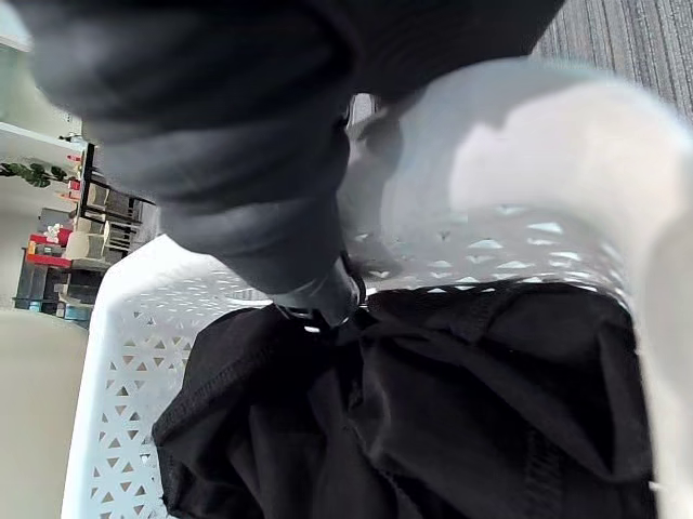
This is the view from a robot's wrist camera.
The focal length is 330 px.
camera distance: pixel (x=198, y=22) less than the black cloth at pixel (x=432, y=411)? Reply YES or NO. YES
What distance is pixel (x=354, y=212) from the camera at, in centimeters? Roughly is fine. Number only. 7
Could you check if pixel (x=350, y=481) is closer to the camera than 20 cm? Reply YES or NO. YES
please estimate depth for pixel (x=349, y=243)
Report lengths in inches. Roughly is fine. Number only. 3
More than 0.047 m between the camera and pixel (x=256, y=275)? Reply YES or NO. YES
